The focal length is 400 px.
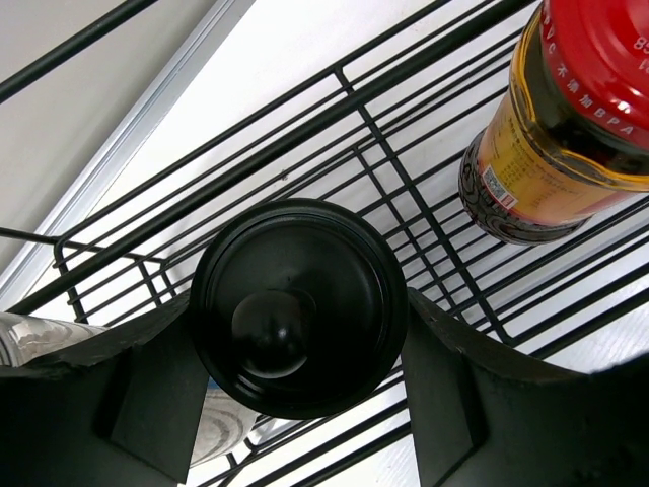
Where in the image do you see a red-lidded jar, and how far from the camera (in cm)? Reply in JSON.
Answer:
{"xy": [568, 112], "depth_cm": 9.5}

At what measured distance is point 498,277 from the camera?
340mm

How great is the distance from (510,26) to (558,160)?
0.33 m

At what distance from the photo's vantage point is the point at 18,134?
356 millimetres

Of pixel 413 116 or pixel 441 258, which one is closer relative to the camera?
pixel 441 258

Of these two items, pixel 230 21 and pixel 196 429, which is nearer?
pixel 196 429

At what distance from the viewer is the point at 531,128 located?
0.12 meters

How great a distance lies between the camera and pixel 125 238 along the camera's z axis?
0.13m

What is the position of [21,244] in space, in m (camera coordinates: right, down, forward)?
(-0.329, -0.003, 0.428)

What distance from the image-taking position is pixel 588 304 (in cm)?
20.9

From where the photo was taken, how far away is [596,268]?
329 mm

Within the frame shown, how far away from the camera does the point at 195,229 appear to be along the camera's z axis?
39.1 centimetres

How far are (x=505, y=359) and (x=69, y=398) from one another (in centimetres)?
7.7

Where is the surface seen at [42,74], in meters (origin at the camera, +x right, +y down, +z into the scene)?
(-0.107, -0.065, 0.149)

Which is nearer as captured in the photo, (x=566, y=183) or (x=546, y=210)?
(x=566, y=183)

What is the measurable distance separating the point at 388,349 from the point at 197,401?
0.198 feet

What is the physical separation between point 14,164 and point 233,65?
0.755ft

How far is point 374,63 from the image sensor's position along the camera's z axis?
1.266 feet
